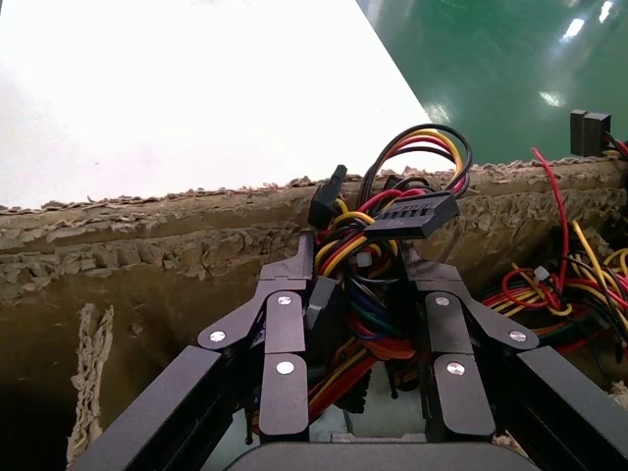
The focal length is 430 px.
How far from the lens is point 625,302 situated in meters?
0.161

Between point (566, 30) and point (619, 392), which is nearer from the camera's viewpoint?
point (619, 392)

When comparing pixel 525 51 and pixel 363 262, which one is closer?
pixel 363 262

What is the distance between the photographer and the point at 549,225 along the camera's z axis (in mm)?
207

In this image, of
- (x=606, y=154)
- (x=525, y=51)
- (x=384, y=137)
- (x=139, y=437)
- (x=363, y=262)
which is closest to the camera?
(x=139, y=437)

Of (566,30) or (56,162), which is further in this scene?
(566,30)

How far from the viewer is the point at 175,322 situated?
193mm

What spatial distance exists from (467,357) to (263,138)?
20.59 inches

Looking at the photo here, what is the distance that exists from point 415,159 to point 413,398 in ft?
1.397

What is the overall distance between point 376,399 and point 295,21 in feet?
2.320

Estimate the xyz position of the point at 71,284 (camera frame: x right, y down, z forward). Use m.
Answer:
(-0.088, 0.018, 0.157)

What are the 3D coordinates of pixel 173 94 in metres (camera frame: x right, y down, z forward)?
(-0.198, -0.199, 0.610)

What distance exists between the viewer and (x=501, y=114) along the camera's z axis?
182.2cm

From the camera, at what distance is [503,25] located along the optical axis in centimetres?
226.3

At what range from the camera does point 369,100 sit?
2.148 feet

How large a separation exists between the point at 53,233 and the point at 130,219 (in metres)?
0.025

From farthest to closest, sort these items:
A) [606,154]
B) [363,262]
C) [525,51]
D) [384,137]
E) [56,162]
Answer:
[525,51] → [384,137] → [56,162] → [606,154] → [363,262]

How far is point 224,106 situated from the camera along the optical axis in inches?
23.98

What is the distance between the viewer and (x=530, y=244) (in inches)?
8.56

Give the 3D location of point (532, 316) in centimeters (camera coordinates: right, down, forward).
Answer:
(10.2, 3.8, 19.5)

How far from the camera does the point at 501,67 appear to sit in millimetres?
2030

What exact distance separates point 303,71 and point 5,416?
597mm

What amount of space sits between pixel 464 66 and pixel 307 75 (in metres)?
1.604
